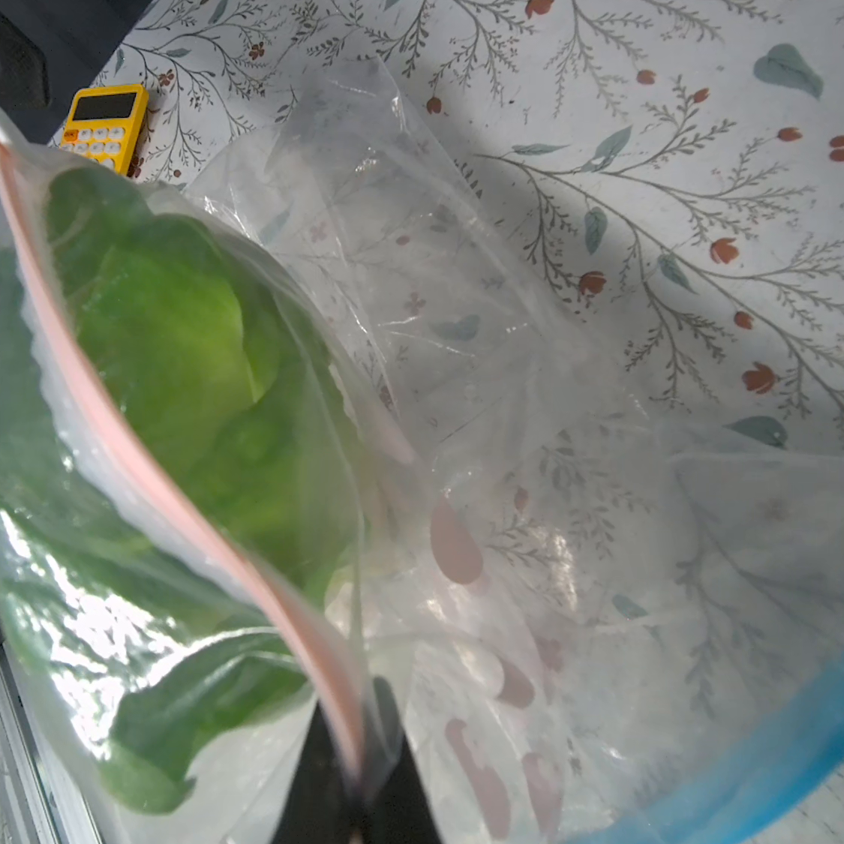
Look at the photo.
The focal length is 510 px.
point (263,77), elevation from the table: 0.0 inches
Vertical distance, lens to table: 9.5 inches
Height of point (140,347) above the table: 7.0 inches
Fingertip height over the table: 5.7 inches
